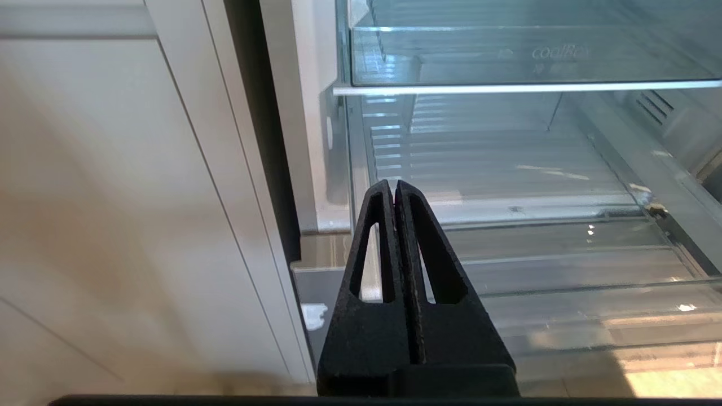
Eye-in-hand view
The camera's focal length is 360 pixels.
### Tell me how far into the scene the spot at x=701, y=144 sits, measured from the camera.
Estimated at 52.1 centimeters.

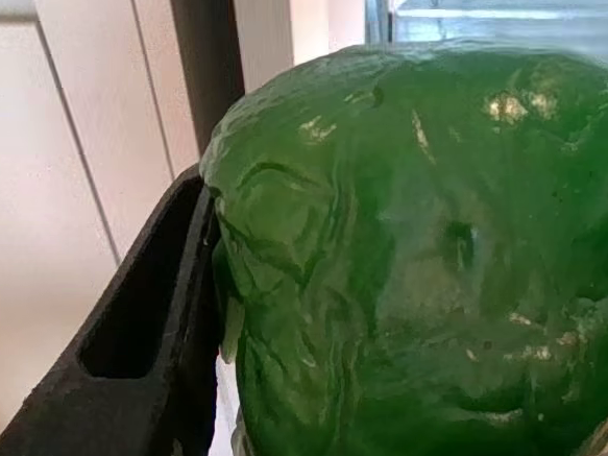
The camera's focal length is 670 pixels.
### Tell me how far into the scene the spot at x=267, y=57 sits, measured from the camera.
Estimated at 40.4 centimeters.

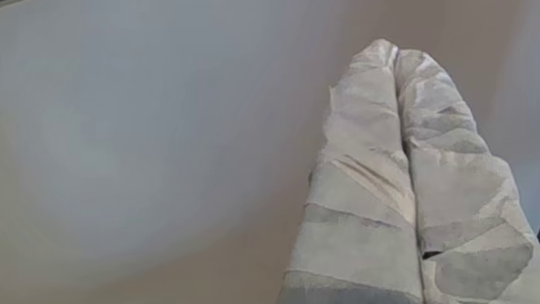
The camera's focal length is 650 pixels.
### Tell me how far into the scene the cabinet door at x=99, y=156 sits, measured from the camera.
Estimated at 35.4 centimeters.

